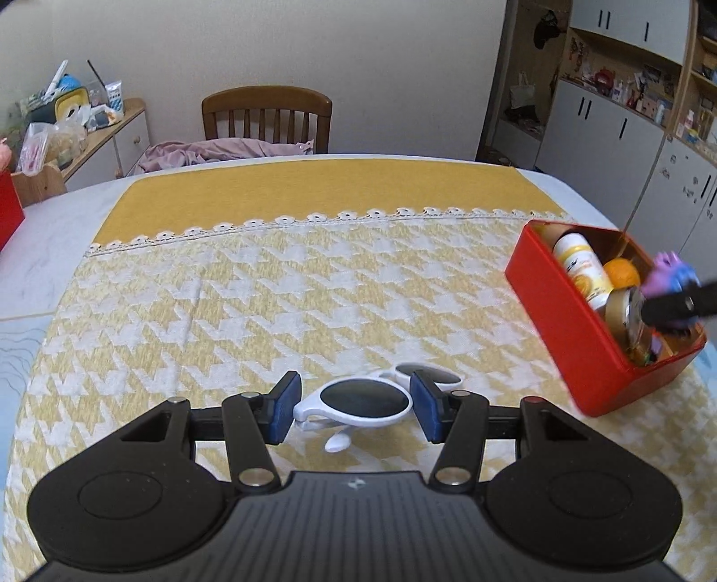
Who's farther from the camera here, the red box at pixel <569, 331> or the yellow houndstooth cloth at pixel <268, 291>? The yellow houndstooth cloth is the more distant one.
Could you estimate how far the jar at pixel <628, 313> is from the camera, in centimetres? It's about 20.5 centimetres away.
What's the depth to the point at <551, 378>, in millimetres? Depth: 237 millimetres.
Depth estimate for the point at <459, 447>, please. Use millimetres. Depth: 71 millimetres.
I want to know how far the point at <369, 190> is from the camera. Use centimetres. Looks like 42.2 centimetres.
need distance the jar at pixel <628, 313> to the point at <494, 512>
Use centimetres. Around 25.3 centimetres, point to point.
